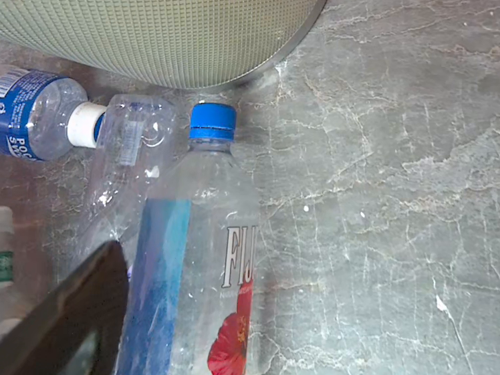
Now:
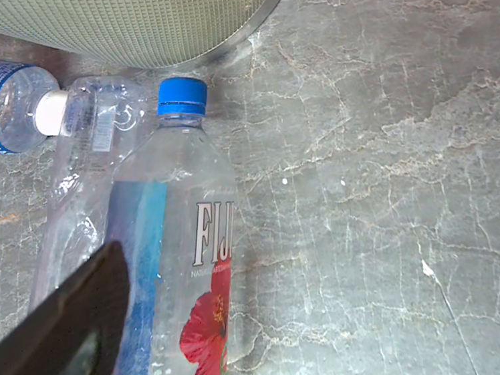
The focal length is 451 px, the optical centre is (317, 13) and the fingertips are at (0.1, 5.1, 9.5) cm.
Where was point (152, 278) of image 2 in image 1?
[182, 296]
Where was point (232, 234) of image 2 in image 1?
[254, 257]
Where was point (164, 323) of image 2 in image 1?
[184, 336]
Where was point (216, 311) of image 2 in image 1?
[239, 332]
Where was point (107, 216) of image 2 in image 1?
[140, 232]
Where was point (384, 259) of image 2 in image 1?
[400, 291]
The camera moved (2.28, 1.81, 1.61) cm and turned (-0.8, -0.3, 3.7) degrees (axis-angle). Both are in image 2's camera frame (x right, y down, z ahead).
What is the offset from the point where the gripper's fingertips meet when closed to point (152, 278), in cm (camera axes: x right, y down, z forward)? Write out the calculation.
Match in image 1: (182, 296)
Lens distortion: small
With the camera's turn undone = (182, 296) rotated by (0.8, 0.3, -3.7) degrees = (204, 295)
Shift in x = 204 - 152 = 52 px
Pixels from centre = 204 - 317 = -113 px
Depth = (focal length * move right - pixels from centre * move ahead) / shift = (451 * 2.28 - (-113) * 1.61) / 52 = (1028.28 - (-181.93)) / 52 = 1210.21 / 52 = 23.3 cm
Right of the camera ~ -8.5 cm
Down from the camera ~ 12.8 cm
Offset = (right, down, depth) - fingertips = (-8.5, 12.8, 23.3) - (0.1, 5.1, 9.5) = (-8.6, 7.7, 13.8) cm
Between the fingers? no
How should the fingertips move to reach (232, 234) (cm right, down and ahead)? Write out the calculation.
Match in image 1: (254, 257)
Lens distortion: small
With the camera's turn undone = (254, 257) rotated by (0.8, 0.3, -3.7) degrees = (272, 252)
Shift in x = 272 - 232 = 40 px
Pixels from centre = 272 - 317 = -45 px
Depth = (focal length * move right - pixels from centre * move ahead) / shift = (451 * 2.28 - (-45) * 1.61) / 40 = (1028.28 - (-72.45)) / 40 = 1100.73 / 40 = 27.5 cm
Right of the camera ~ -5.2 cm
Down from the camera ~ 12.6 cm
Offset = (right, down, depth) - fingertips = (-5.2, 12.6, 27.5) - (0.1, 5.1, 9.5) = (-5.3, 7.5, 18.0) cm
Between the fingers? no
